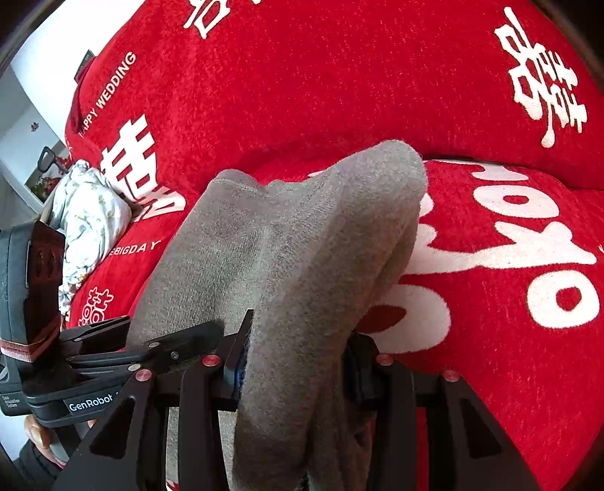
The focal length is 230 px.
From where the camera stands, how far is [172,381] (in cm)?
7.1

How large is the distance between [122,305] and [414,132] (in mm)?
562

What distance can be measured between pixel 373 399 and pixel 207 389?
5.6 centimetres

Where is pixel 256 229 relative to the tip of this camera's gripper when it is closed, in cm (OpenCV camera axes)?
(-3.2, -6.0, 5.1)

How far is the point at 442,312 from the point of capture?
14.6cm

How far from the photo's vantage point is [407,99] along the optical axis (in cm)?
19.8

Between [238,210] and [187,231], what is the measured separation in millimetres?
49

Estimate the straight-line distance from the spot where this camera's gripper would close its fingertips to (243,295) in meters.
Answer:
0.046

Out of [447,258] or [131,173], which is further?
[131,173]

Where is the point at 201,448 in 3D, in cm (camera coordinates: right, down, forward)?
(-2.5, 5.0, 4.3)

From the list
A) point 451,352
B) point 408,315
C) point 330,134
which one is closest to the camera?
point 451,352

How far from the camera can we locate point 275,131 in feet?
0.948

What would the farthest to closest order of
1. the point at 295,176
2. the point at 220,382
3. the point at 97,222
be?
1. the point at 97,222
2. the point at 295,176
3. the point at 220,382

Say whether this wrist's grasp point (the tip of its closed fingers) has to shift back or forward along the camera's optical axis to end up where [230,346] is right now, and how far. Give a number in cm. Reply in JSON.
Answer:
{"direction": "back", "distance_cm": 3.7}

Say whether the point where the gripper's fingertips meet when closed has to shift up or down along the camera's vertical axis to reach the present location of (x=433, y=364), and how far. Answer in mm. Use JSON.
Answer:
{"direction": "down", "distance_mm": 36}

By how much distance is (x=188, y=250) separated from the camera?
0.165 meters

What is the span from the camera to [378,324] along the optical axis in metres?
0.161

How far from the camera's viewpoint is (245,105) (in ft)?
0.893

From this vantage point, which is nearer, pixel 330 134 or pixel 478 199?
pixel 478 199

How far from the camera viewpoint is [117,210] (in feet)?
1.657

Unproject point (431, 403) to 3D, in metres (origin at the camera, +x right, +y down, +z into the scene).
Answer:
(0.052, 0.055, 0.065)

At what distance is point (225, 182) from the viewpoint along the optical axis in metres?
0.220

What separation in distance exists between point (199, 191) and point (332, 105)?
349 mm

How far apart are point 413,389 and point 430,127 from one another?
0.924 ft

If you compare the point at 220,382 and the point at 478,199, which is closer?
the point at 220,382

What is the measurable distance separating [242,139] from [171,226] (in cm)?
28.9

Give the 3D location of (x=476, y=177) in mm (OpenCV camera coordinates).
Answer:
(235, -107, 221)
